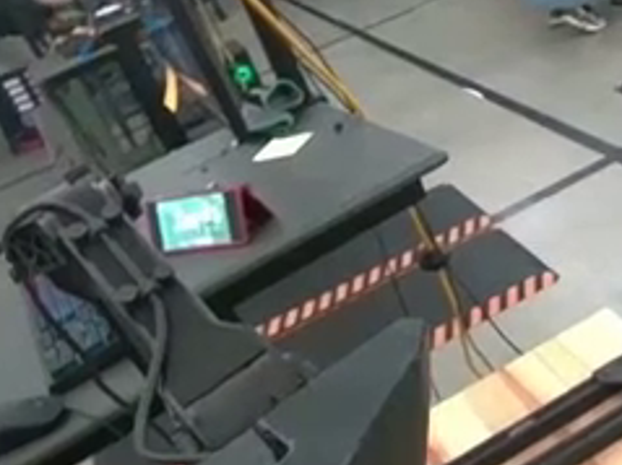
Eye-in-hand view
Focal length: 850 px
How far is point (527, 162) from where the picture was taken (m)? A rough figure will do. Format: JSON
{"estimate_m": 3.33}
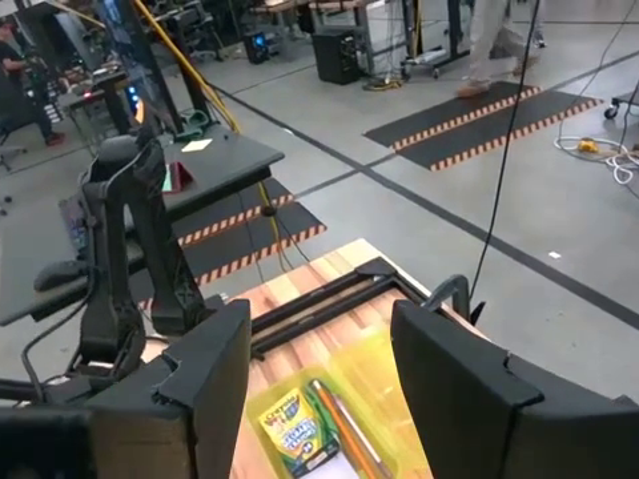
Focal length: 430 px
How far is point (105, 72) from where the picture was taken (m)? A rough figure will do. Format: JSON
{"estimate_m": 3.22}
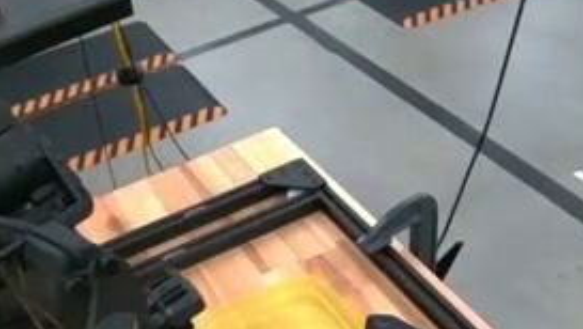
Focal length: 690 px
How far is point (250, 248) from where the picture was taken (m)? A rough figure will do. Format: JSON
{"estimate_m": 0.78}
